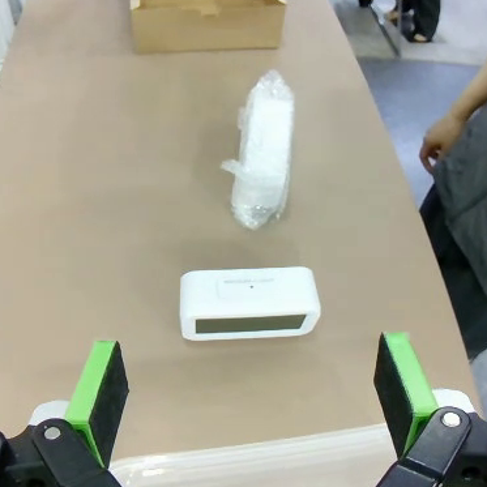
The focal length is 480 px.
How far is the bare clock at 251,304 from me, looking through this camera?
0.44 metres.
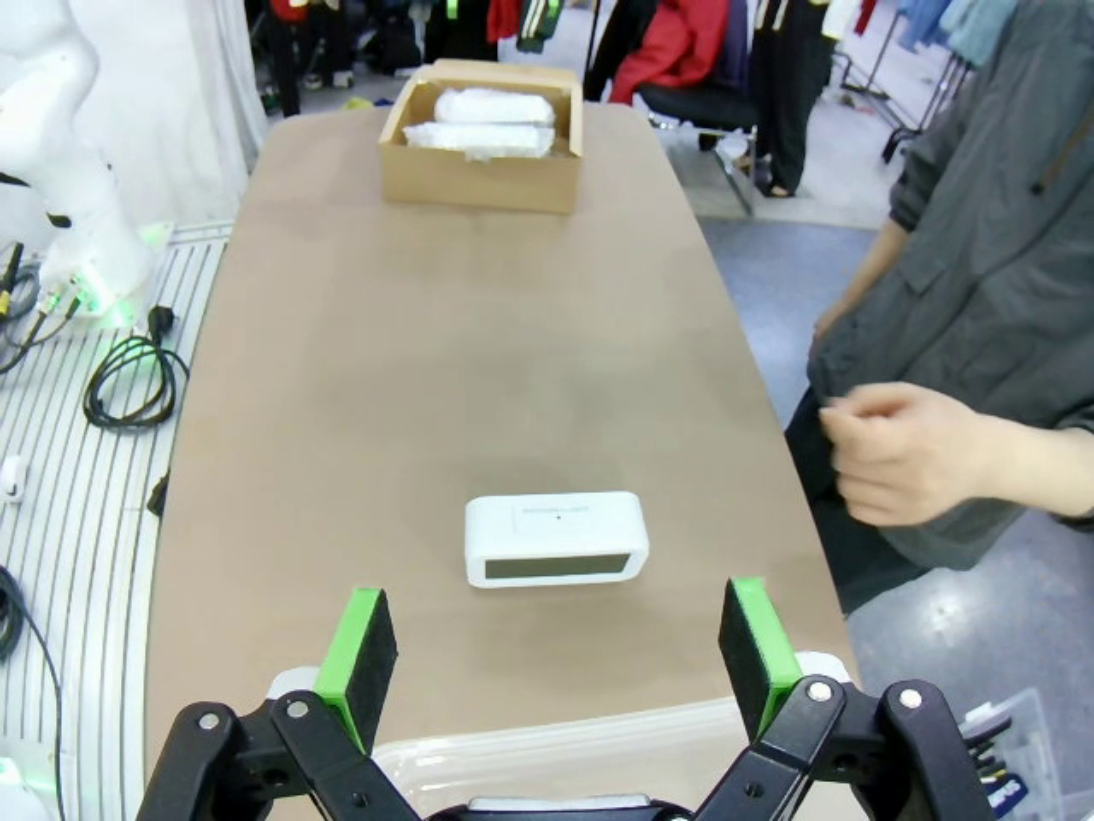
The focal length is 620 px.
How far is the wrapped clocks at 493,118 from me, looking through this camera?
0.74 metres.
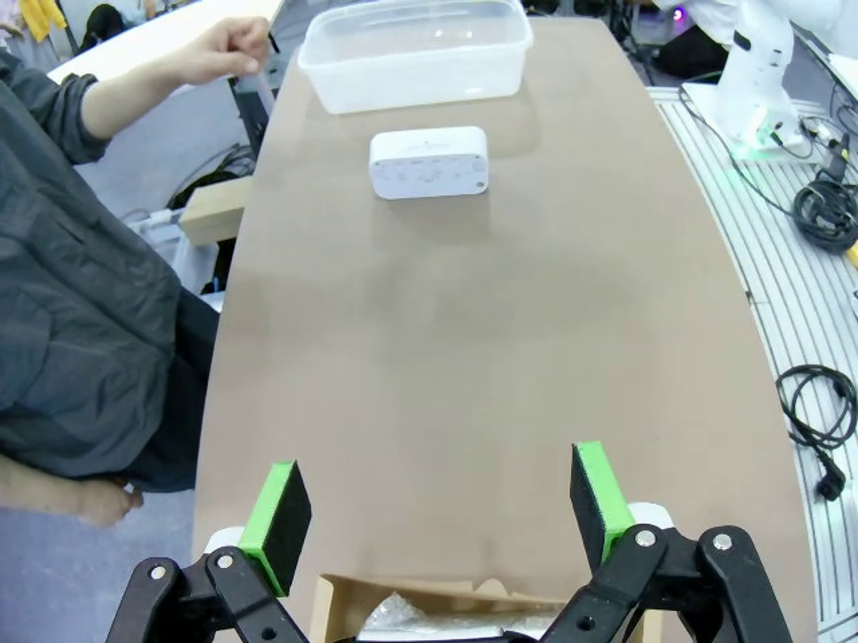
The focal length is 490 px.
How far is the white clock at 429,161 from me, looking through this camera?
0.52 metres.
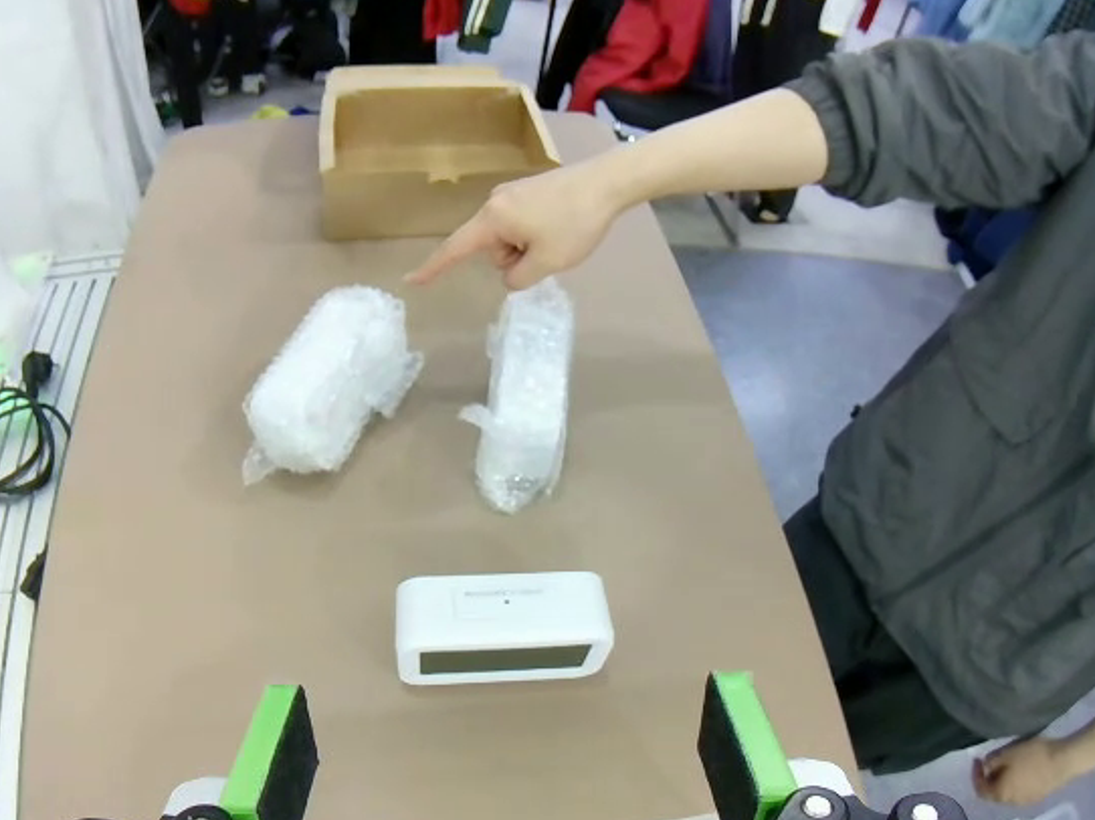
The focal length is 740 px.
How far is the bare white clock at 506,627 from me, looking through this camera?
0.44 metres.
